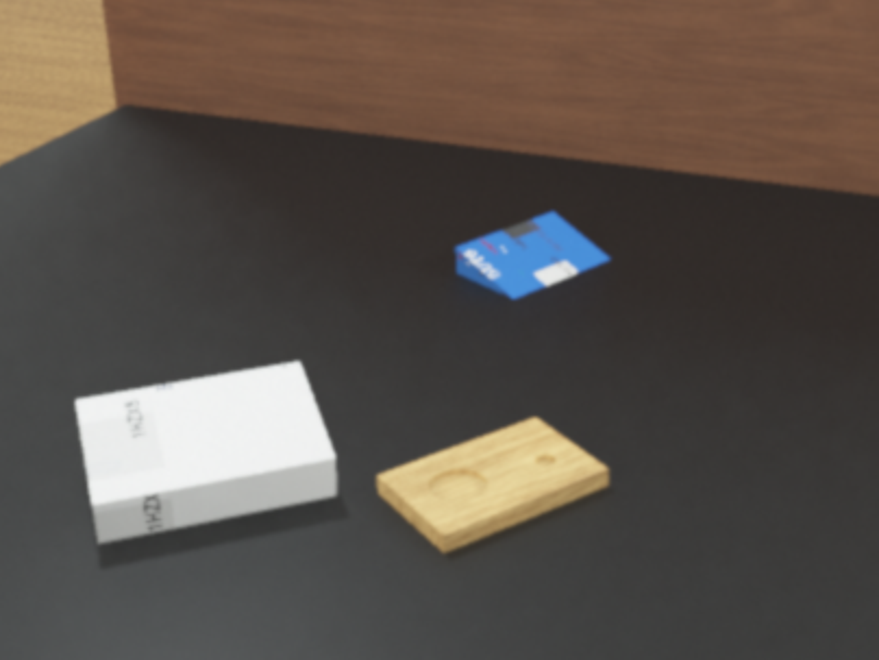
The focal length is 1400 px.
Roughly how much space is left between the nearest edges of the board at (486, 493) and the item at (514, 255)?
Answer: 182 millimetres
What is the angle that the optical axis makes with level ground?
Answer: 27 deg
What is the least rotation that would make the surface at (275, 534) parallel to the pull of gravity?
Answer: 90 deg
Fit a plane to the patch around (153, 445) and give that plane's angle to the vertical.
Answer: 80 deg
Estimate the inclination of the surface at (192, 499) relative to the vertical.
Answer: 10 deg
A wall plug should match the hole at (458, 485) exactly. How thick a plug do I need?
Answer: 32 millimetres
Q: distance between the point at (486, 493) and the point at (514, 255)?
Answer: 308 millimetres
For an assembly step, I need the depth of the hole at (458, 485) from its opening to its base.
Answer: 3 millimetres
